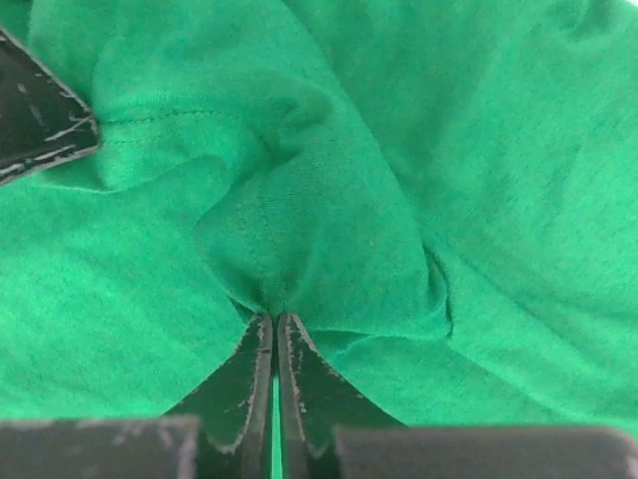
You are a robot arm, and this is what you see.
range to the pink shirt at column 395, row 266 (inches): no pink shirt in this image
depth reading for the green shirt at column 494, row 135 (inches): 7.1
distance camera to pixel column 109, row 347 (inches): 7.5
